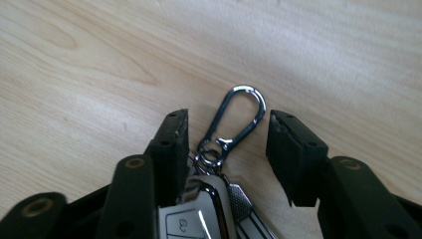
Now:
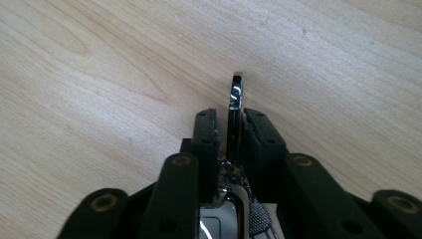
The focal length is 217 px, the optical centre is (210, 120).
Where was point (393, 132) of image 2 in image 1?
[376, 89]
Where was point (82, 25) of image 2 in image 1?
[69, 21]
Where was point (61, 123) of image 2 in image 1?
[58, 117]
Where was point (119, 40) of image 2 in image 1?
[105, 31]
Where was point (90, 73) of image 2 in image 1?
[81, 65]
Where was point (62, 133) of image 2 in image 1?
[60, 126]
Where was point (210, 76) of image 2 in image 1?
[194, 54]
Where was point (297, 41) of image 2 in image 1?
[272, 12]
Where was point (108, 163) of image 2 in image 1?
[107, 150]
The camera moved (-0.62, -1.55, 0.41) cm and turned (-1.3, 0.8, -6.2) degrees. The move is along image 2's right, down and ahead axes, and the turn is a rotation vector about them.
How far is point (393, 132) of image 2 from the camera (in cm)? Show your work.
In image 1: (376, 89)
Lens distortion: small
Corrected for the turn = (376, 89) rotated by (1.3, -0.8, 6.2) degrees = (374, 102)
Parallax in y = 102 - 132 = -30 px
Pixels from centre = 102 - 120 = -18 px
Depth = (focal length * move down - pixels from centre * move ahead) / parallax = (217 * (-1.55) - (-18) * 0.41) / (-30) = (-336.35 - (-7.38)) / (-30) = -328.97 / (-30) = 11.0 cm
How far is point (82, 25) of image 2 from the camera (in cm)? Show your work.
In image 1: (69, 21)
Lens distortion: small
Corrected for the turn = (69, 21) rotated by (1.3, -0.8, 6.2) degrees = (75, -1)
Parallax in y = -1 - 25 = -26 px
Pixels from centre = -1 - 120 = -121 px
Depth = (focal length * move down - pixels from centre * move ahead) / parallax = (217 * (-1.55) - (-121) * 0.41) / (-26) = (-336.35 - (-49.61)) / (-26) = -286.74 / (-26) = 11.0 cm
